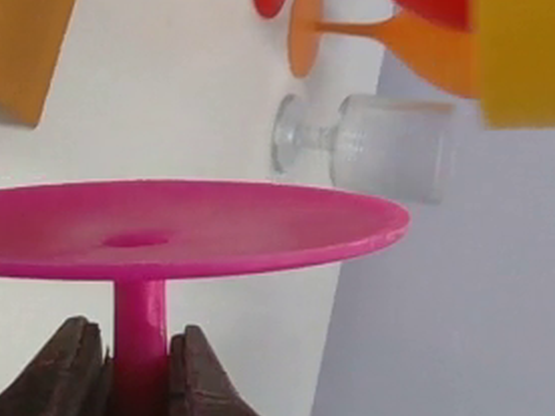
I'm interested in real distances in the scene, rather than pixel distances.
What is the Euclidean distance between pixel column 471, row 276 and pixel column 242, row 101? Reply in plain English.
The direct distance between pixel column 471, row 276 and pixel column 242, row 101 works out to 42.6 centimetres.

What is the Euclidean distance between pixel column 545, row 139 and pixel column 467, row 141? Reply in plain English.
The direct distance between pixel column 545, row 139 and pixel column 467, row 141 works out to 7.3 centimetres.

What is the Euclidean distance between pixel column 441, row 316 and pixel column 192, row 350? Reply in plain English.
The direct distance between pixel column 441, row 316 and pixel column 192, row 350 works out to 79.0 centimetres.

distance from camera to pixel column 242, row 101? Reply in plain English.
Seen from the camera, pixel column 242, row 101 lies at a depth of 54.2 centimetres.

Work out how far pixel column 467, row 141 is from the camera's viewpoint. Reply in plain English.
In camera coordinates, pixel column 467, row 141 has a depth of 90.6 centimetres.

